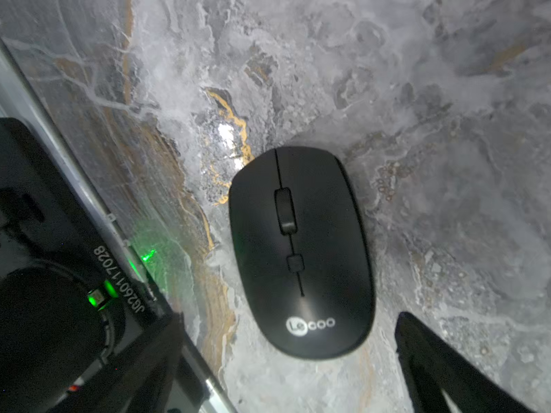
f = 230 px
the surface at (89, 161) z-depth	0.131 metres.
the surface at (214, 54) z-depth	0.102 metres.
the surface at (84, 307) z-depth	0.145 metres.
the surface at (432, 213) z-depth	0.103 metres.
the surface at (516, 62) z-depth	0.081 metres.
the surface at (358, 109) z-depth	0.097 metres.
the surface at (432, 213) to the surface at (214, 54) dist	0.120 metres.
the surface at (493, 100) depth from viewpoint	0.086 metres.
